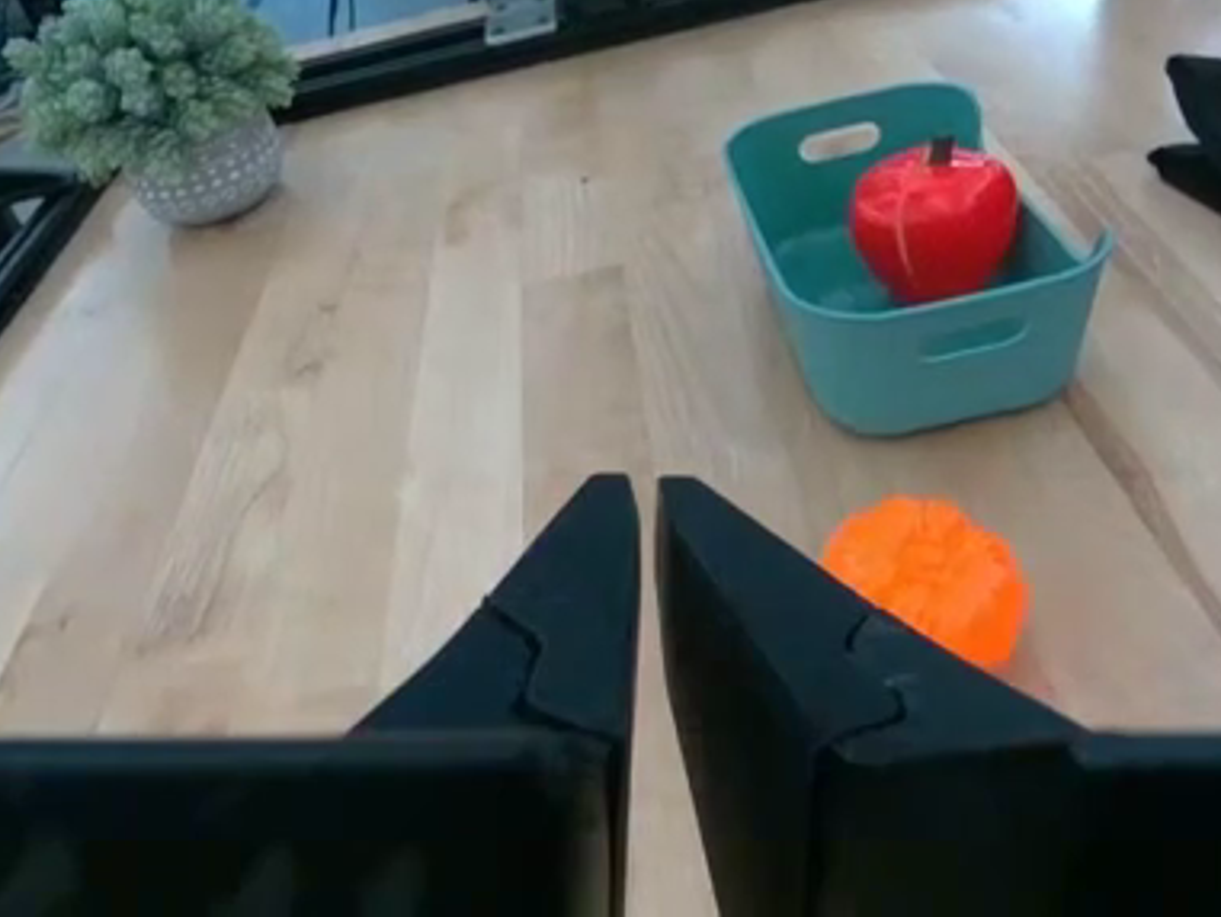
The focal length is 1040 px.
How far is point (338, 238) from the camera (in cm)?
57.4
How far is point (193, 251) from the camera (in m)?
0.605
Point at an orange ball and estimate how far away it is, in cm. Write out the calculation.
Pixel: (927, 565)
Opposite edges: (853, 516), (1021, 622)
Apparent size = √((1021 - 853)² + (622 - 516)²) = 199 px
True size ≈ 4.8 cm
Depth = focal length · true size / apparent size = 1040 · 4.8 / 199 = 25.1 cm
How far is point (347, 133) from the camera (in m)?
0.702
